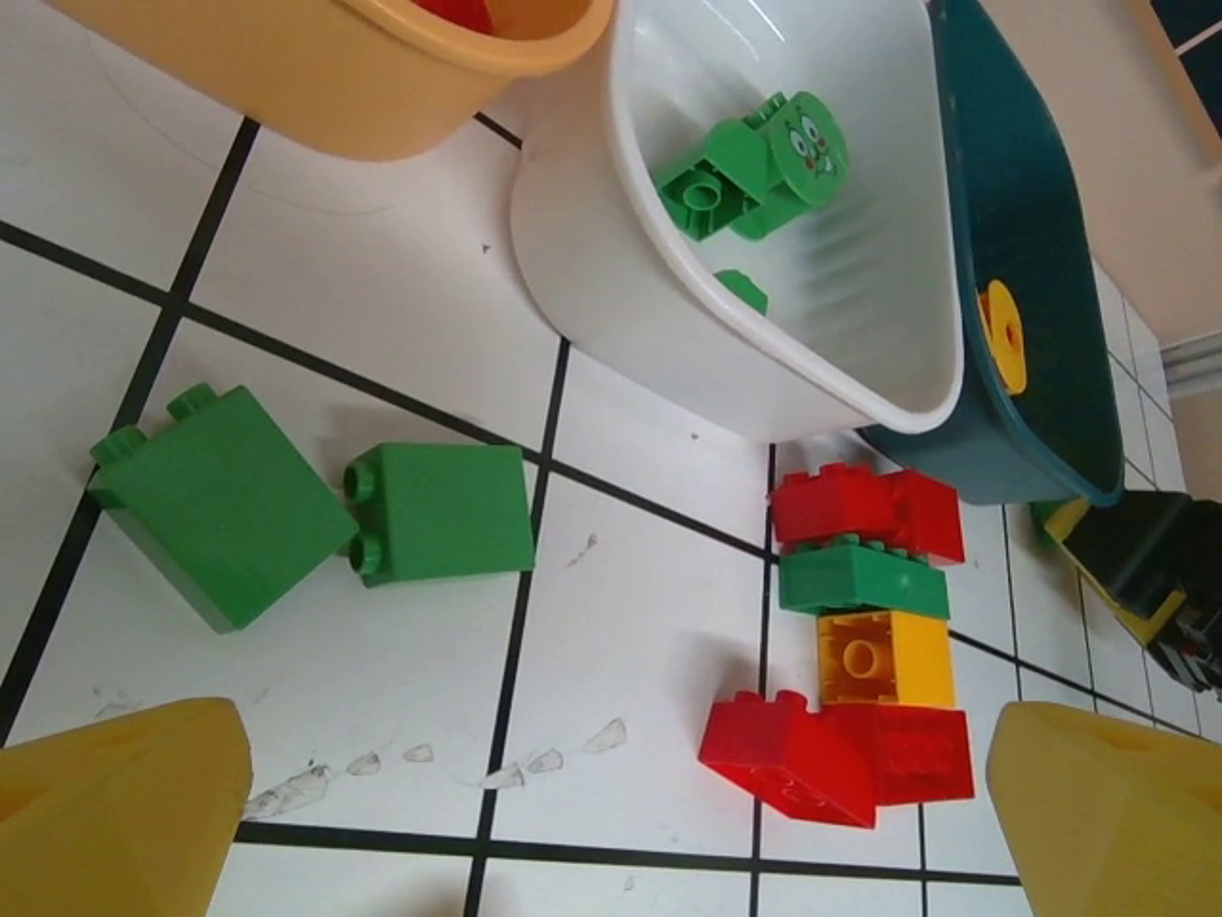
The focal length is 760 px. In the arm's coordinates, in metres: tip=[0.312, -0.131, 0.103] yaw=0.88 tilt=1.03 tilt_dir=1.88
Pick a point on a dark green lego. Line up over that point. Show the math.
Dark green lego: pixel (218, 497)
Spot straight below the gripper: (324, 734)
Gap right in the image: about -0.031 m
Gap up in the image: about 0.043 m
Image right, in the arm's axes = (cos(yaw), sin(yaw)) = (cos(0.88), sin(0.88)) = (0.637, 0.771)
Image up, in the arm's axes = (-sin(yaw), cos(yaw)) = (-0.771, 0.637)
Move = gap right * image right + gap up * image up = -0.031 * (0.637, 0.771) + 0.043 * (-0.771, 0.637) = (-0.053, 0.003) m
Target = tip + move = (0.312, -0.131) + (-0.053, 0.003) = (0.259, -0.128) m
Distance to move = sqrt((-0.053)^2 + 0.003^2) = 0.053 m
Already lined up (within 0.02 m)? 0.053 >= 0.02, so no
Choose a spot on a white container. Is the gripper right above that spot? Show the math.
White container: pixel (860, 342)
Spot straight below the gripper: (324, 734)
Gap right in the image: about 0.177 m
Gap up in the image: about 0.142 m
Image right, in the arm's axes = (cos(yaw), sin(yaw)) = (cos(0.88), sin(0.88)) = (0.637, 0.771)
Image up, in the arm's axes = (-sin(yaw), cos(yaw)) = (-0.771, 0.637)
Move = gap right * image right + gap up * image up = 0.177 * (0.637, 0.771) + 0.142 * (-0.771, 0.637) = (0.003, 0.227) m
Target = tip + move = (0.312, -0.131) + (0.003, 0.227) = (0.315, 0.096) m
Distance to move = sqrt(0.003^2 + 0.227^2) = 0.227 m
Lined up (within 0.02 m)? 0.227 >= 0.02, so no
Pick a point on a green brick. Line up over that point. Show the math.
Green brick: pixel (850, 574)
Spot straight below the gripper: (324, 734)
Gap right in the image: about 0.159 m
Gap up in the image: about 0.051 m
Image right, in the arm's axes = (cos(yaw), sin(yaw)) = (cos(0.88), sin(0.88)) = (0.637, 0.771)
Image up, in the arm's axes = (-sin(yaw), cos(yaw)) = (-0.771, 0.637)
Move = gap right * image right + gap up * image up = 0.159 * (0.637, 0.771) + 0.051 * (-0.771, 0.637) = (0.062, 0.155) m
Target = tip + move = (0.312, -0.131) + (0.062, 0.155) = (0.374, 0.024) m
Distance to move = sqrt(0.062^2 + 0.155^2) = 0.167 m
Already lined up (within 0.02 m)? 0.167 >= 0.02, so no
